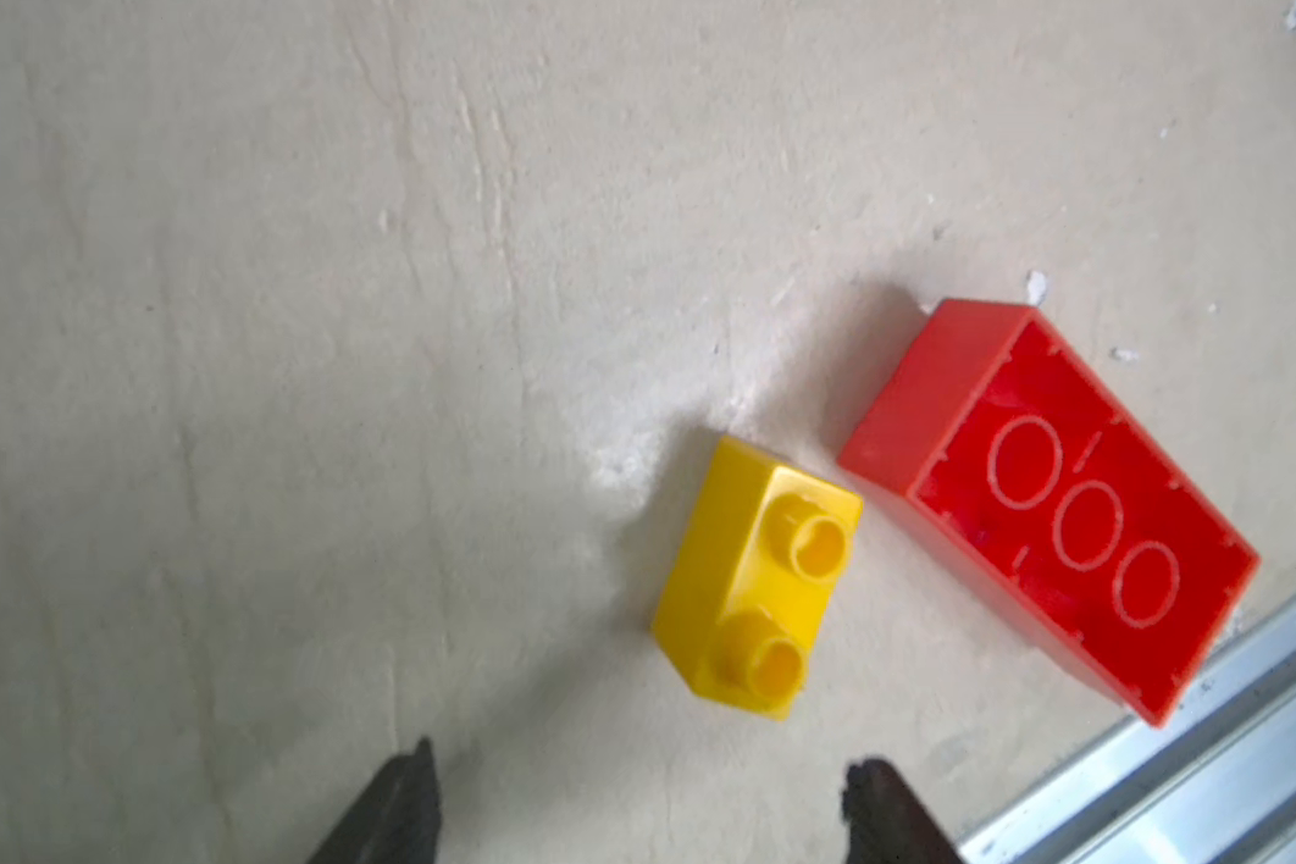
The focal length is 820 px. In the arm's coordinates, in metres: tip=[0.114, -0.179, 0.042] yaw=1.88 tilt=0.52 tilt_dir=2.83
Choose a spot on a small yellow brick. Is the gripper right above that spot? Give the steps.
Small yellow brick: pixel (756, 576)
Going straight down, the gripper lands at: (595, 696)
Gap right in the image ~ 0.019 m
Gap up in the image ~ 0.020 m
Image right, in the arm's axes = (cos(yaw), sin(yaw)) = (cos(1.88), sin(1.88)) = (-0.304, 0.953)
Image up, in the arm's axes = (-sin(yaw), cos(yaw)) = (-0.953, -0.304)
Move = gap right * image right + gap up * image up = 0.019 * (-0.304, 0.953) + 0.020 * (-0.953, -0.304) = (-0.025, 0.012) m
New position = tip + move = (0.114, -0.179) + (-0.025, 0.012) = (0.089, -0.167) m
Length of the move = sqrt((-0.025)**2 + 0.012**2) = 0.028 m
Lined up (within 0.02 m)? 0.028 >= 0.02, so no
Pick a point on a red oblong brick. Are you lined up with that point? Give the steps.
Red oblong brick: pixel (1054, 507)
Going straight down, the gripper lands at: (595, 696)
Gap right in the image ~ 0.065 m
Gap up in the image ~ 0.026 m
Image right, in the arm's axes = (cos(yaw), sin(yaw)) = (cos(1.88), sin(1.88)) = (-0.304, 0.953)
Image up, in the arm's axes = (-sin(yaw), cos(yaw)) = (-0.953, -0.304)
Move = gap right * image right + gap up * image up = 0.065 * (-0.304, 0.953) + 0.026 * (-0.953, -0.304) = (-0.045, 0.054) m
New position = tip + move = (0.114, -0.179) + (-0.045, 0.054) = (0.069, -0.125) m
Length of the move = sqrt((-0.045)**2 + 0.054**2) = 0.070 m
Lined up (within 0.02 m)? 0.070 >= 0.02, so no
